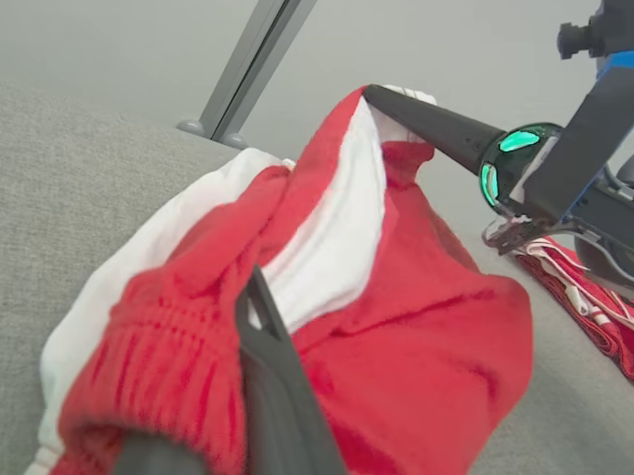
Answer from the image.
In camera coordinates, the surface at x=50, y=254 has a depth of 15cm.
The picture puts the surface at x=115, y=48 at a depth of 50cm.
From the lens, the surface at x=278, y=449 is about 6cm away.
